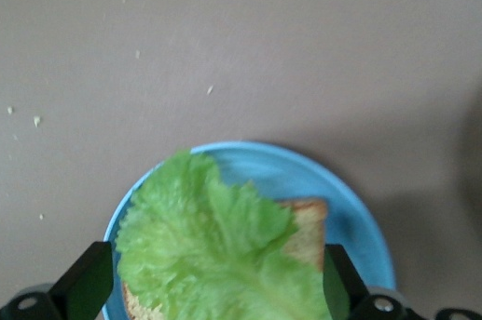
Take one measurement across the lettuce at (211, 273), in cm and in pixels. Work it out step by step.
Actual size ≈ 10.5 cm
Edges: (165, 315), (287, 208)
Size in pixels = √((287 - 165)² + (315 - 208)²) = 162 px
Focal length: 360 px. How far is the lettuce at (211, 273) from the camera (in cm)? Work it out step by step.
Distance from the camera = focal length × actual size / size in pixels = 360 × 10.5 / 162 = 23.3 cm
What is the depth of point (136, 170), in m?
0.266
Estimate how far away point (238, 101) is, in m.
0.252
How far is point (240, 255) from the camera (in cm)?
21.9
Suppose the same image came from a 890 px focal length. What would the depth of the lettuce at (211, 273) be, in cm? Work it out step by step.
Distance from the camera = focal length × actual size / size in pixels = 890 × 10.5 / 162 = 57.7 cm
